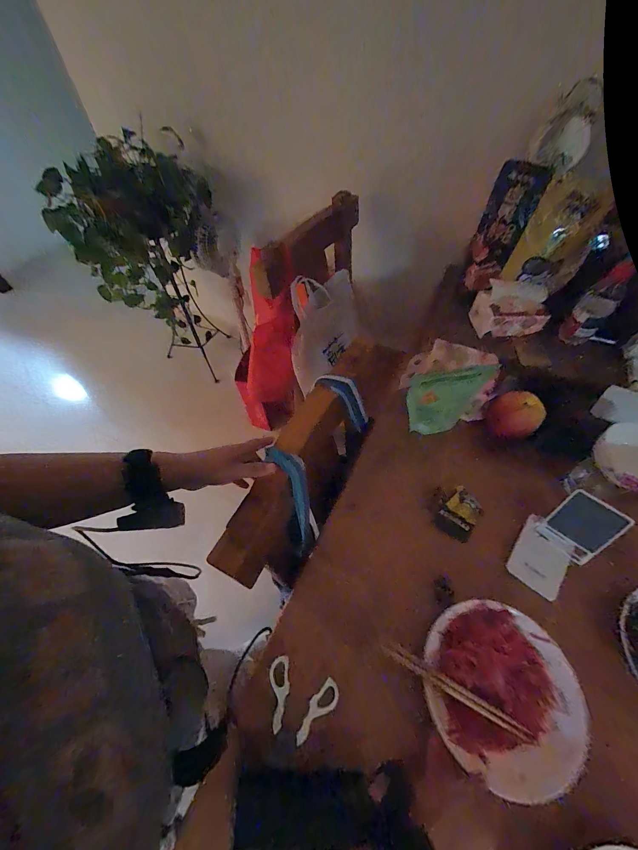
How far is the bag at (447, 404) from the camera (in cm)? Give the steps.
Opposite edges: (405, 402), (493, 388)
True size ≈ 17.8 cm
Size in pixels = √((493 − 405)² + (402 − 388)²) = 89 px
Focal length ≈ 320 px
Distance = focal length × true size ÷ size in pixels = 320 × 17.8 ÷ 89 = 64.0 cm
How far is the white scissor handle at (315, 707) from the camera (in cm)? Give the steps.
Opposite edges: (338, 686), (295, 737)
True size ≈ 9.3 cm
Size in pixels = √((338 − 295)² + (737 − 686)²) = 67 px
Distance = focal length × true size ÷ size in pixels = 320 × 9.3 ÷ 67 = 44.4 cm
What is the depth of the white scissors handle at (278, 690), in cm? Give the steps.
Opposite edges: (277, 656), (279, 731)
True size ≈ 10.8 cm
Size in pixels = √((279 − 277)² + (731 − 656)²) = 75 px
Distance = focal length × true size ÷ size in pixels = 320 × 10.8 ÷ 75 = 46.1 cm
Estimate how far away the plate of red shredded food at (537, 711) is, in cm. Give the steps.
Opposite edges: (506, 605), (506, 801)
True size ≈ 26.8 cm
Size in pixels = 801 − 605 = 196 px
Distance = focal length × true size ÷ size in pixels = 320 × 26.8 ÷ 196 = 43.8 cm
